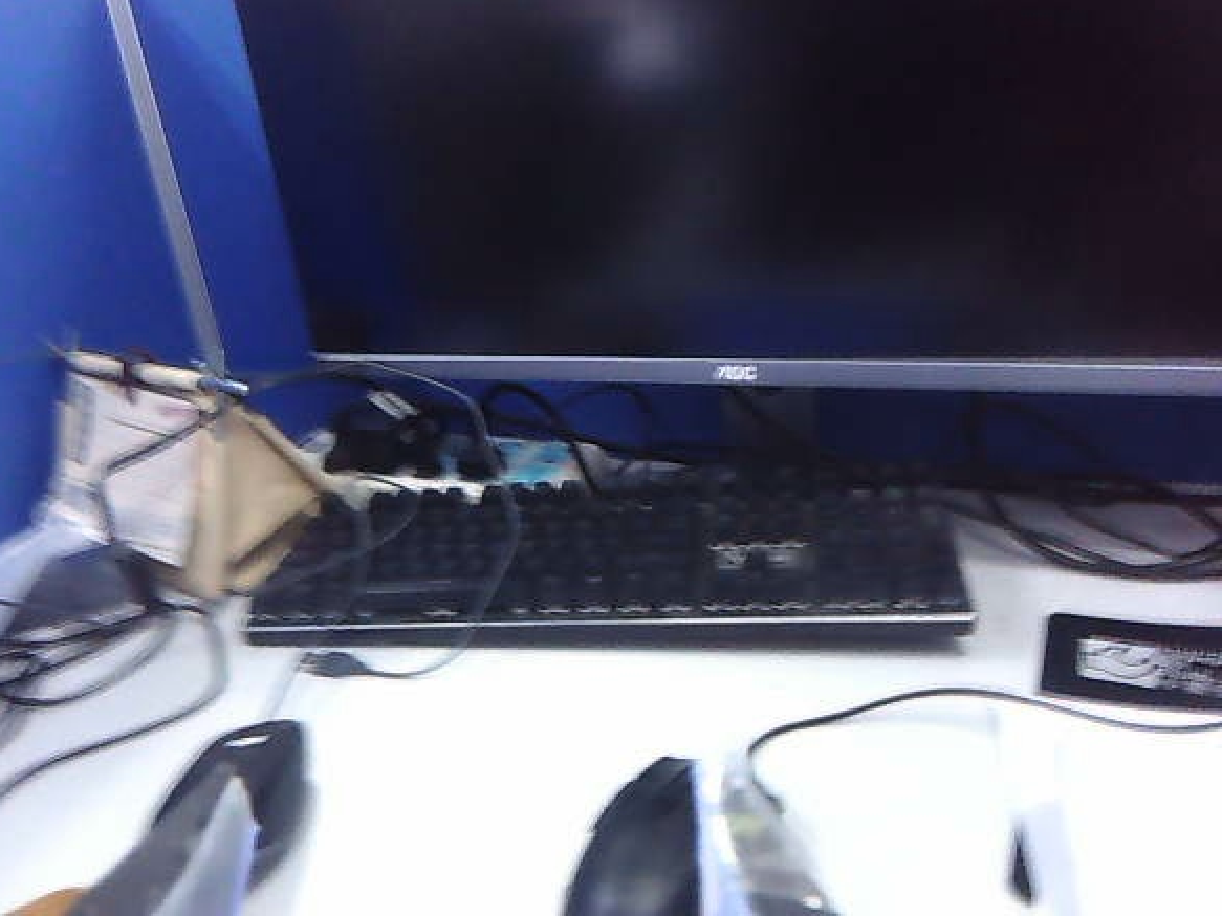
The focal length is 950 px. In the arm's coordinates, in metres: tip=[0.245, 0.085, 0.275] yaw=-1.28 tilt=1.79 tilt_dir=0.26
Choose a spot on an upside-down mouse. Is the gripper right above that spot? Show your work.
Upside-down mouse: pixel (269, 770)
Spot straight below the gripper: below the picture
Gap right in the picture ≈ -0.159 m
Gap up in the picture ≈ 0.284 m
Picture right, in the arm's axes = (cos(yaw), sin(yaw)) = (cos(-1.28), sin(-1.28)) = (0.287, -0.958)
Picture up, in the arm's axes = (-sin(yaw), cos(yaw)) = (0.958, 0.287)
Move = gap right · picture right + gap up · picture up = -0.159 · (0.287, -0.958) + 0.284 · (0.958, 0.287) = (0.226, 0.234) m
Goal = tip + move = (0.245, 0.085) + (0.226, 0.234) = (0.471, 0.319) m
Distance to move = √(0.226² + 0.234²) = 0.325 m
Lined up (within 0.02 m)? 0.325 ≥ 0.02, so no
